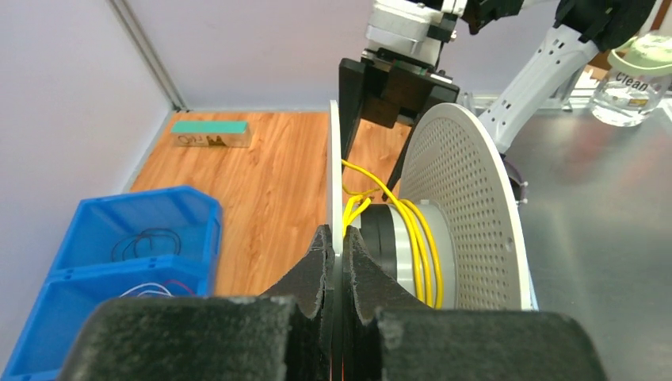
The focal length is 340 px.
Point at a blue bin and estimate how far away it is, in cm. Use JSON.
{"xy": [73, 293], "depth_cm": 55.9}
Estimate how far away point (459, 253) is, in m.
0.160
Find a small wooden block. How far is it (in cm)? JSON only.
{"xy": [194, 132], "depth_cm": 81.6}
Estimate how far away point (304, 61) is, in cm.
85.0
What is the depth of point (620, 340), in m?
0.507
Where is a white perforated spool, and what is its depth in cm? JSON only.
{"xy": [453, 174], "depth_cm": 16.5}
